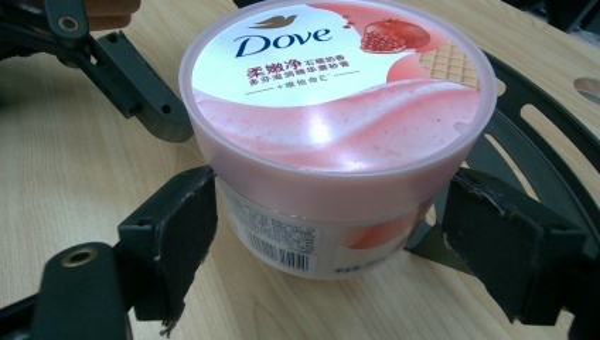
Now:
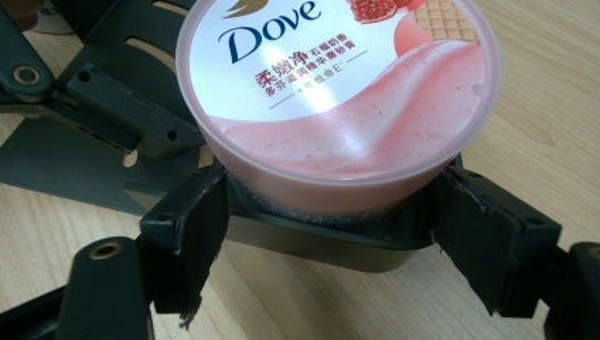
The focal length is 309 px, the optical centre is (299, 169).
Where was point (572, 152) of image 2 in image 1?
out of view
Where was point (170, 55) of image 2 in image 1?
hidden
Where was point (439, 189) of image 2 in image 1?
on the gripper
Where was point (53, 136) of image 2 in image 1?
hidden
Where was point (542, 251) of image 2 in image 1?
on the gripper
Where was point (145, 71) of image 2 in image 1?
hidden
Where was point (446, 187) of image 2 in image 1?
on the gripper
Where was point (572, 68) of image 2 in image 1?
out of view
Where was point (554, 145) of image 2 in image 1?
out of view
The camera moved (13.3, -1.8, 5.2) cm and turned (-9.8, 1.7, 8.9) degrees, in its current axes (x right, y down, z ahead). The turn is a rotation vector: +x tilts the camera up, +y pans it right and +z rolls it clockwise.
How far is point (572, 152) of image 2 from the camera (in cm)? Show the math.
In image 1: out of view, so can't triangulate
Depth by eye ≈ 16.6 cm
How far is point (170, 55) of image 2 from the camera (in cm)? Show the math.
In image 1: hidden, so can't triangulate
Depth by eye ≈ 19.8 cm
